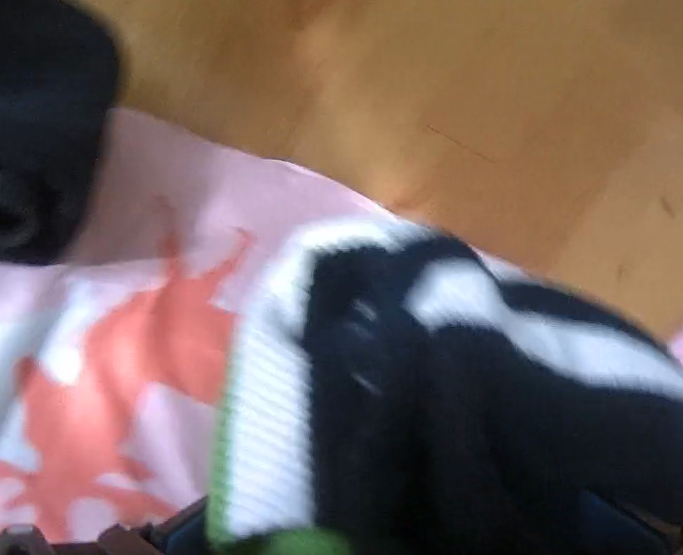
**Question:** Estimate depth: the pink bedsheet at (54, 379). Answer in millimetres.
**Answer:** 150 millimetres.

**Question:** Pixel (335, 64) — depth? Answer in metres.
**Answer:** 0.375 metres.

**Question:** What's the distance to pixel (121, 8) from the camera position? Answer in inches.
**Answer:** 13.2 inches.

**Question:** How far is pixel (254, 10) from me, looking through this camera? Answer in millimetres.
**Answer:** 349 millimetres.

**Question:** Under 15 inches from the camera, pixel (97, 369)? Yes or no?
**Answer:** Yes.

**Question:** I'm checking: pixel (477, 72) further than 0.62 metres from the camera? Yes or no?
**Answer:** No.

